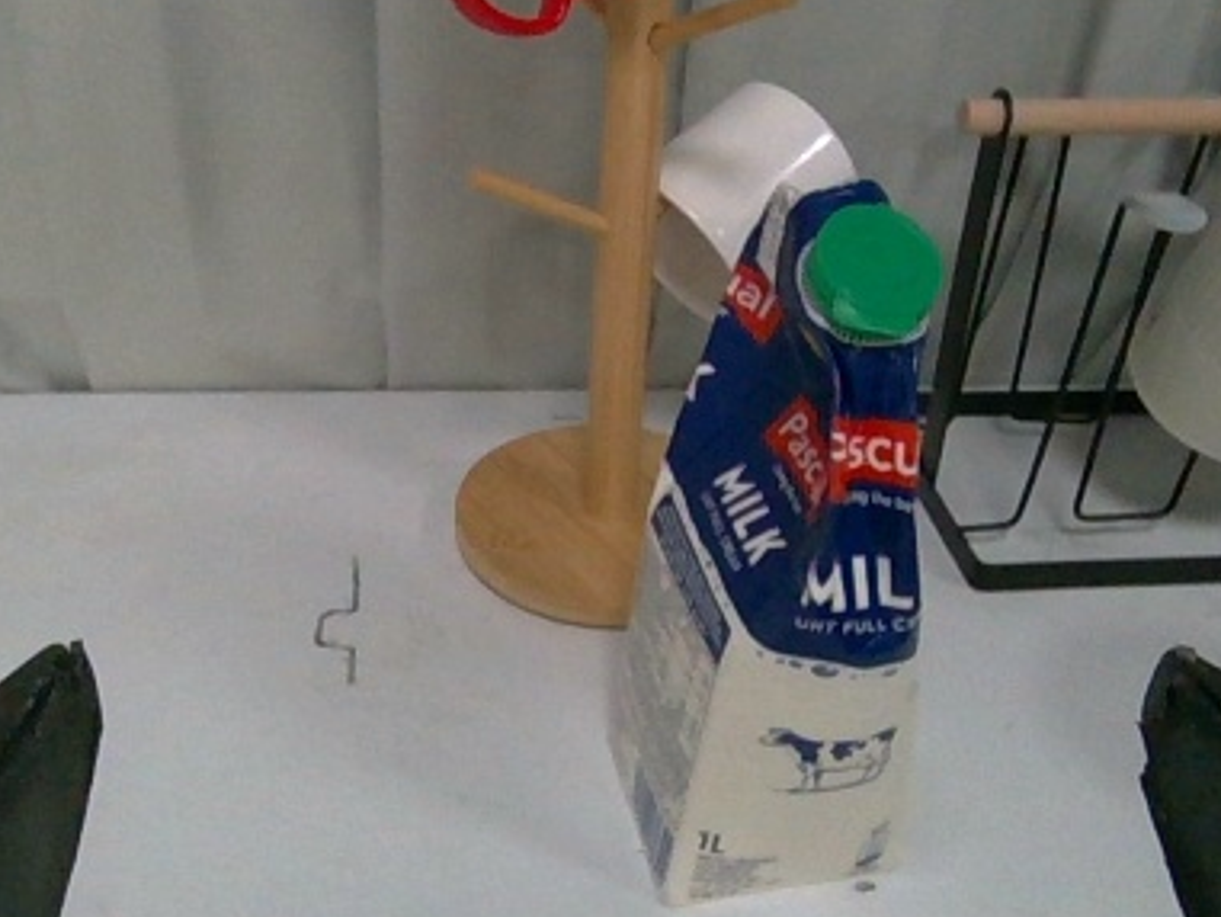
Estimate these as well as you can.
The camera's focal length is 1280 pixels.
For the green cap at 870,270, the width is 0.028 m.
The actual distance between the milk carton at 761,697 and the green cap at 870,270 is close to 0.109 m.
